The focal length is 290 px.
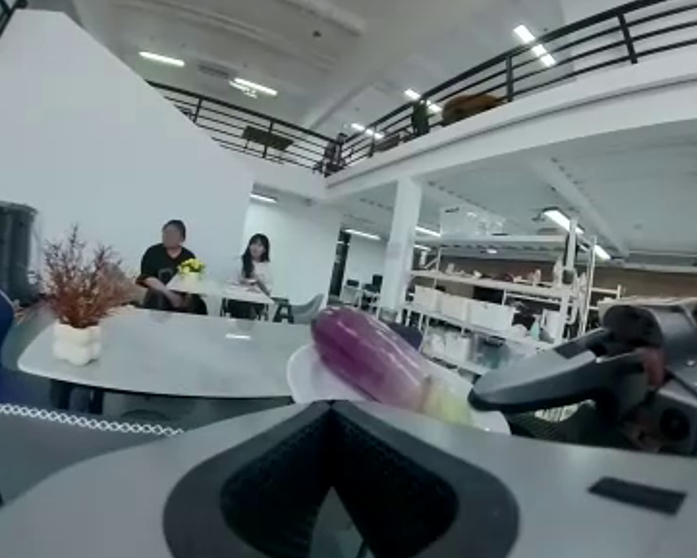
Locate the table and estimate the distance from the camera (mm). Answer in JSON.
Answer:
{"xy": [176, 346], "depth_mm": 758}

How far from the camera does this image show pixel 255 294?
6.433ft

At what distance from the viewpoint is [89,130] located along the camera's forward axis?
8.030 ft

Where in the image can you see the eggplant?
[369, 350]

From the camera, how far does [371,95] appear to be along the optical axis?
272.64 inches

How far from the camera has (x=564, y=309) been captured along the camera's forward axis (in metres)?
1.991

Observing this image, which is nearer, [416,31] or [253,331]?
[253,331]

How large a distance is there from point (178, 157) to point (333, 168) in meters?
3.618

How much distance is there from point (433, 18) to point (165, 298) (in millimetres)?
5813

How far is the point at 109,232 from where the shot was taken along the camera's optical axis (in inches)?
107.95

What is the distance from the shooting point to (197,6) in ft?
14.532

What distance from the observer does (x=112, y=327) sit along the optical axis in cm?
74.5

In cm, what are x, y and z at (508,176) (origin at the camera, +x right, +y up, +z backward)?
(234.7, 145.6, -385.4)

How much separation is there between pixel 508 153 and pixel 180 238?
3.200 m

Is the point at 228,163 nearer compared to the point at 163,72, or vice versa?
the point at 228,163

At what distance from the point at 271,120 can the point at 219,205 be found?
2.729m

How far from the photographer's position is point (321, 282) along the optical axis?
6.829 meters

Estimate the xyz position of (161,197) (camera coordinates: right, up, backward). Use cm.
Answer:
(-223.4, 95.9, -301.5)

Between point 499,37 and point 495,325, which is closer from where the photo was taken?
point 495,325
